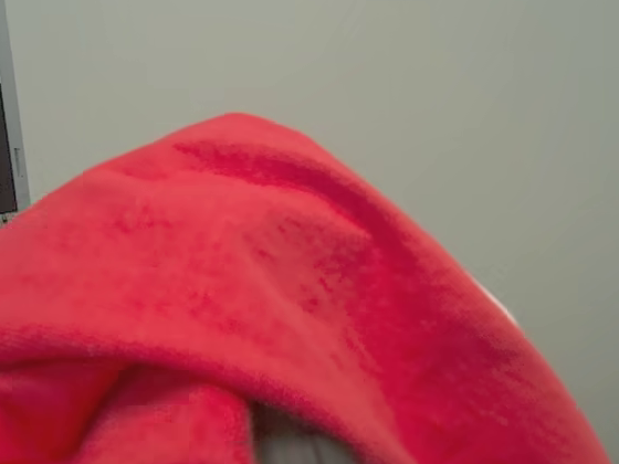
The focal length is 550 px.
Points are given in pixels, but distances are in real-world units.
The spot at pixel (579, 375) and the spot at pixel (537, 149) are 0.267 meters apart.
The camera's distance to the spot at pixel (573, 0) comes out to 0.543 meters.
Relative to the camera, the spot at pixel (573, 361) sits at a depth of 0.683 meters.
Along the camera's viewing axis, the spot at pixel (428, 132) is 0.612 meters out.
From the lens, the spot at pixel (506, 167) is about 0.614 meters away.
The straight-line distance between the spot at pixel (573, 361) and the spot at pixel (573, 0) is 0.395 meters.
